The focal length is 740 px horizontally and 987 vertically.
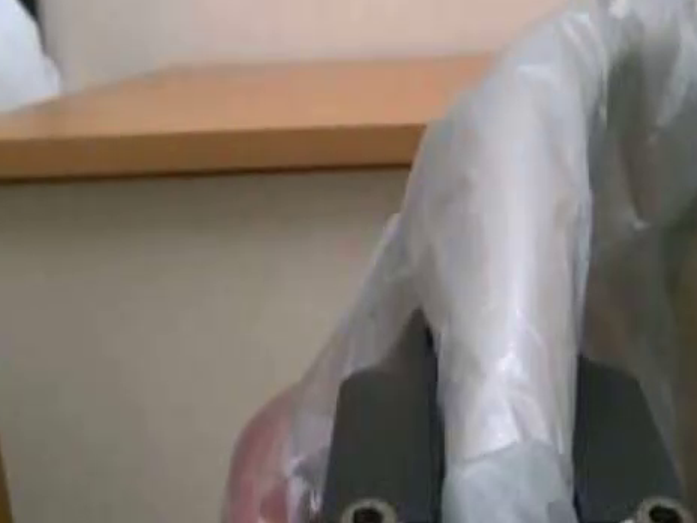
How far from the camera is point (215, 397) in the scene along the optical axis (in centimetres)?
35.2

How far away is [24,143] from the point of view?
0.324 m

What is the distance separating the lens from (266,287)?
0.335 m

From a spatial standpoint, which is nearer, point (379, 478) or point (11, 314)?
point (379, 478)

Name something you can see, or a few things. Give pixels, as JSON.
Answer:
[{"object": "table", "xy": [184, 107]}]

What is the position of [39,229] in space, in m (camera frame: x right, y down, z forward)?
(-0.137, -0.010, 0.343)

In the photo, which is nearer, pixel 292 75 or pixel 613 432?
pixel 613 432

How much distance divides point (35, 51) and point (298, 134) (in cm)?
37.6

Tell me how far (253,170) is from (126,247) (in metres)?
0.066

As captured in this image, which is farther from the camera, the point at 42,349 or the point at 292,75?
the point at 292,75

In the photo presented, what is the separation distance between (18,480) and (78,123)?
0.139 m

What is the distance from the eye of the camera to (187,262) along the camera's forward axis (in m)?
0.336

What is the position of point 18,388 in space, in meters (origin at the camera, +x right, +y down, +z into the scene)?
(-0.158, 0.047, 0.367)

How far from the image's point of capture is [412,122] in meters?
0.304

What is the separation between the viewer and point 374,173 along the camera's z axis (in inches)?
12.41

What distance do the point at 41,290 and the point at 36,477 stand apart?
78mm

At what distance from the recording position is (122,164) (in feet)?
1.032

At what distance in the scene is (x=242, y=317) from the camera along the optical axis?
0.340 meters
